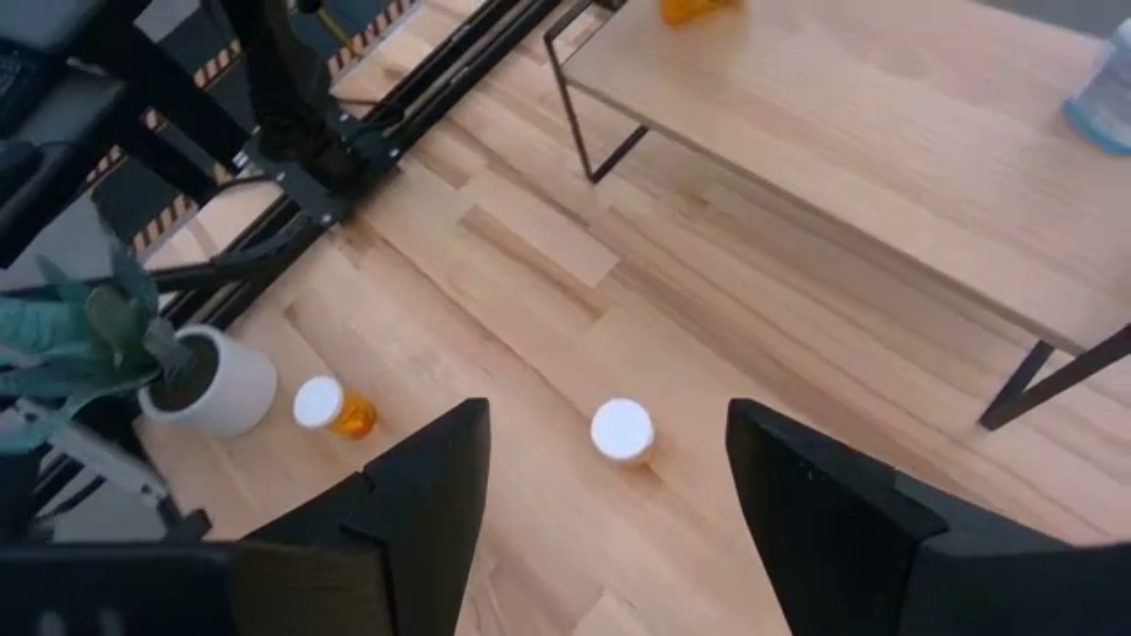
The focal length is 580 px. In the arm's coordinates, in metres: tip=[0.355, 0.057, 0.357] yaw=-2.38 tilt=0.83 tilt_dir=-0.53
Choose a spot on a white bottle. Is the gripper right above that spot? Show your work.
White bottle: at (1098, 112)
Going straight down, the gripper lands at: (712, 544)
Gap right in the image ≈ 0.244 m
Gap up in the image ≈ 0.217 m
Image right, in the arm's axes = (cos(yaw), sin(yaw)) = (cos(-2.38), sin(-2.38)) = (-0.724, -0.690)
Image up, in the arm's axes = (-sin(yaw), cos(yaw)) = (0.690, -0.724)
Move = gap right × image right + gap up × image up = 0.244 × (-0.724, -0.690) + 0.217 × (0.690, -0.724) = (-0.027, -0.325) m
New position = tip + move = (0.355, 0.057) + (-0.027, -0.325) = (0.328, -0.268) m
Length of the move = √((-0.027)² + (-0.325)²) = 0.326 m
Lined up (within 0.02 m)? 0.326 ≥ 0.02, so no
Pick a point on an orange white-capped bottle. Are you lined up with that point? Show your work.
Orange white-capped bottle: at (331, 408)
Going straight down, the gripper lands at: (712, 544)
Gap right in the image ≈ -0.297 m
Gap up in the image ≈ 0.105 m
Image right, in the arm's axes = (cos(yaw), sin(yaw)) = (cos(-2.38), sin(-2.38)) = (-0.724, -0.690)
Image up, in the arm's axes = (-sin(yaw), cos(yaw)) = (0.690, -0.724)
Move = gap right × image right + gap up × image up = -0.297 × (-0.724, -0.690) + 0.105 × (0.690, -0.724) = (0.287, 0.129) m
New position = tip + move = (0.355, 0.057) + (0.287, 0.129) = (0.642, 0.186) m
Length of the move = √(0.287² + 0.129²) = 0.315 m
Lined up (within 0.02 m)? 0.315 ≥ 0.02, so no
